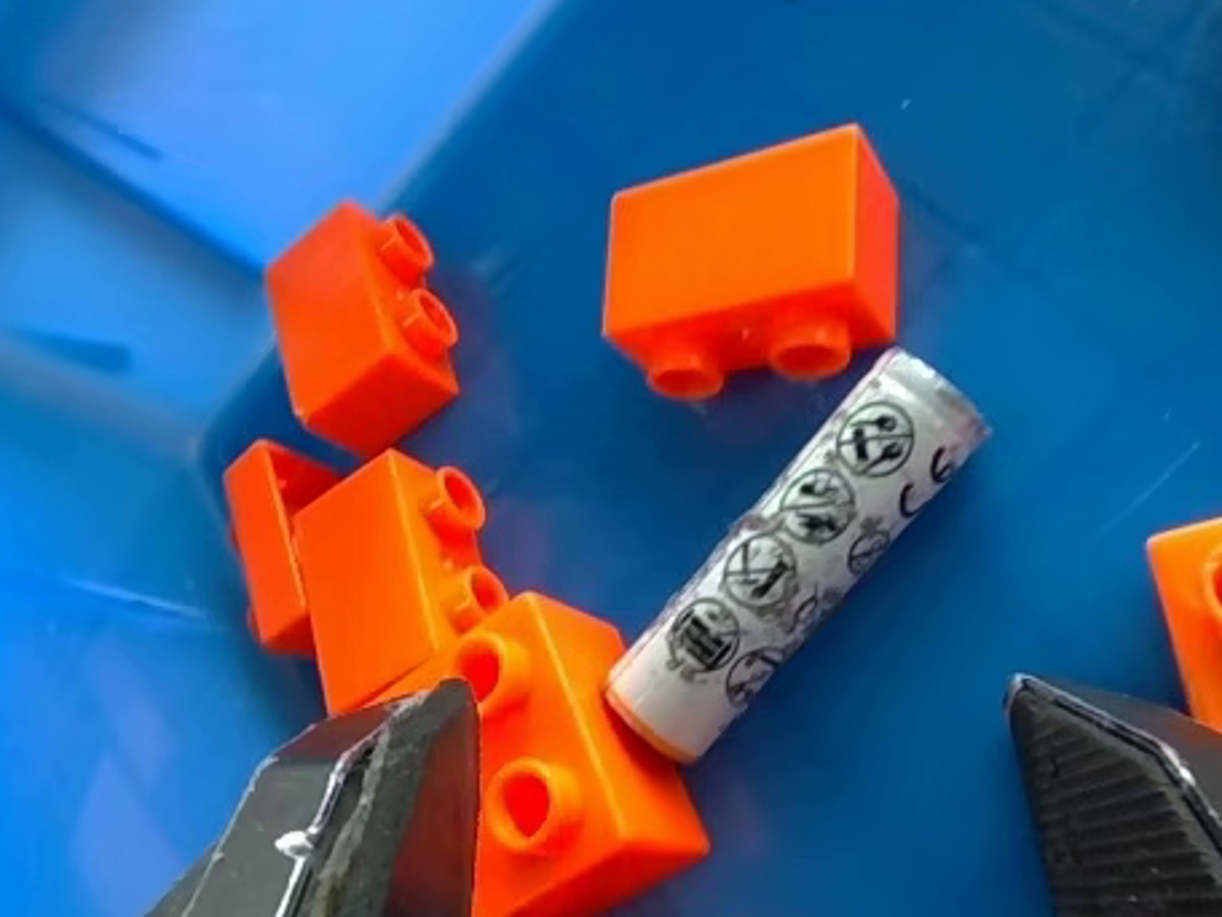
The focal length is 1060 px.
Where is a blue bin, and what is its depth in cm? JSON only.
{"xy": [1196, 197], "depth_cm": 10.6}
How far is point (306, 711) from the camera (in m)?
0.15
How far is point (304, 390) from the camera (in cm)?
14.5
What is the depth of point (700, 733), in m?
0.11
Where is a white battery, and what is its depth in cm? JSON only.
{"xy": [896, 438], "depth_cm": 10.4}
